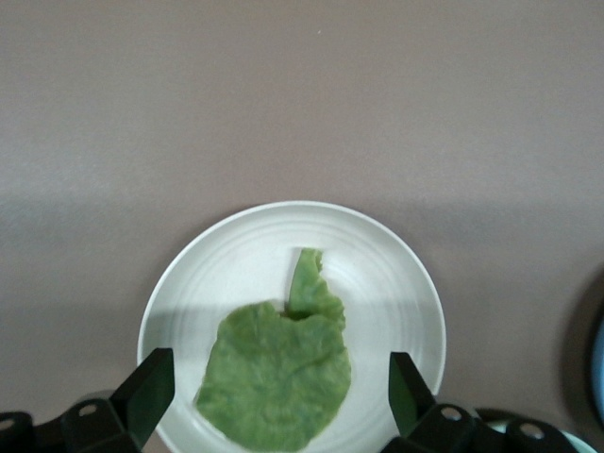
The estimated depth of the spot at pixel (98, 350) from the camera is 24.0 centimeters.
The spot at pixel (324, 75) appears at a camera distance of 24.4 centimeters.
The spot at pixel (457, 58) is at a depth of 25.5 centimeters.
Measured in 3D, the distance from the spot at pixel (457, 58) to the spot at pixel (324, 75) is 9.6 centimeters.
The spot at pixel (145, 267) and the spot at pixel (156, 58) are 13.4 centimeters apart.
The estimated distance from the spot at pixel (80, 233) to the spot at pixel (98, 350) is 7.8 centimeters.
